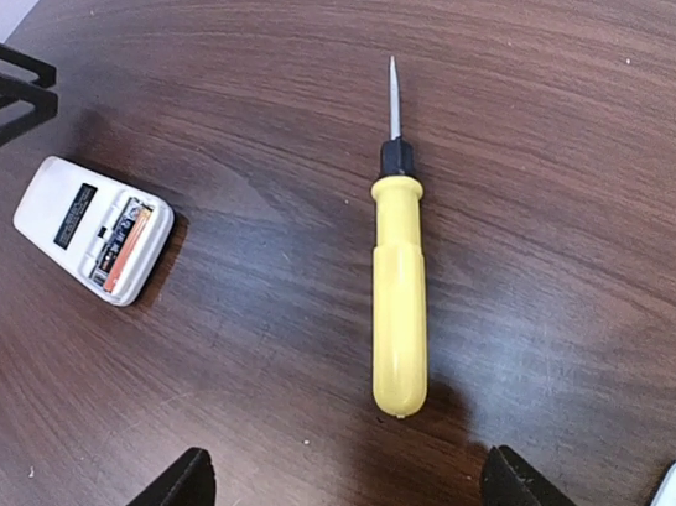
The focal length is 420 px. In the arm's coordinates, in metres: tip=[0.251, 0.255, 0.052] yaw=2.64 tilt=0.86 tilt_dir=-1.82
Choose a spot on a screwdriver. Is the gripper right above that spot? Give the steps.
Screwdriver: pixel (400, 282)
Going straight down, the gripper lands at: (385, 457)
Error right in the image ≈ 0.011 m
Error up in the image ≈ 0.057 m
Image right, in the arm's axes = (cos(yaw), sin(yaw)) = (cos(2.64), sin(2.64)) = (-0.877, 0.481)
Image up, in the arm's axes = (-sin(yaw), cos(yaw)) = (-0.481, -0.877)
Move = error right × image right + error up × image up = 0.011 × (-0.877, 0.481) + 0.057 × (-0.481, -0.877) = (-0.037, -0.045) m
New position = tip + move = (0.251, 0.255) + (-0.037, -0.045) = (0.214, 0.210) m
Length of the move = √((-0.037)² + (-0.045)²) = 0.058 m
Lined up (within 0.02 m)? 0.058 ≥ 0.02, so no
